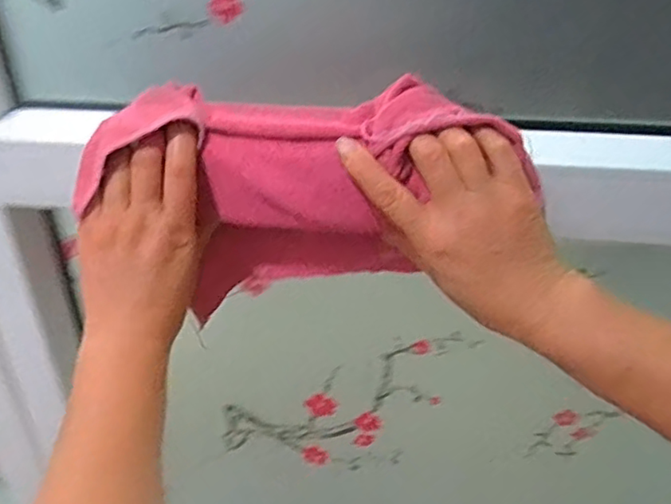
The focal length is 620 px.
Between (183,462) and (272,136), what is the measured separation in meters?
0.530

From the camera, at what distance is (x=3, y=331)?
52.1 cm

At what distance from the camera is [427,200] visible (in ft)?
1.255

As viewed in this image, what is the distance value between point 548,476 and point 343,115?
1.500ft

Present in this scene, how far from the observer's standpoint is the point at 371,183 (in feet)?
1.259

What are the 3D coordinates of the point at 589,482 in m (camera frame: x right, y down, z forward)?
(0.261, 0.236, 0.635)

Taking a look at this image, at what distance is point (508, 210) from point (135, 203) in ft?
0.758

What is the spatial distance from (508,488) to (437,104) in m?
0.463

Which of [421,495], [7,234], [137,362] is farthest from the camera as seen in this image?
[421,495]

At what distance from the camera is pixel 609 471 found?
2.054 feet

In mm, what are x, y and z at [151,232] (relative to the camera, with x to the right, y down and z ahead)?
(-117, -12, 392)

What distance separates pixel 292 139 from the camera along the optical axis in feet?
1.308

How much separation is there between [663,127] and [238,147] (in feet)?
0.920

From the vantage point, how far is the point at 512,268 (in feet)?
1.191

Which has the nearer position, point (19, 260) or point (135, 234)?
point (135, 234)

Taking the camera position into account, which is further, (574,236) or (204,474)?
(204,474)

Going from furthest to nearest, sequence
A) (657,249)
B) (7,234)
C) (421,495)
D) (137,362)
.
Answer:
(421,495) → (7,234) → (657,249) → (137,362)

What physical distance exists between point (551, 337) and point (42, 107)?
0.382 metres

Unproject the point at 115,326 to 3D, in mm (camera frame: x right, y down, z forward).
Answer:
(-132, 45, 373)

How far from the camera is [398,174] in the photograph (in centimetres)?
38.9

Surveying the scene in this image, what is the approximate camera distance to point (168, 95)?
41.6 cm

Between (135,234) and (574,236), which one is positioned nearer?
(135,234)

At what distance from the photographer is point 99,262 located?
38.7 cm
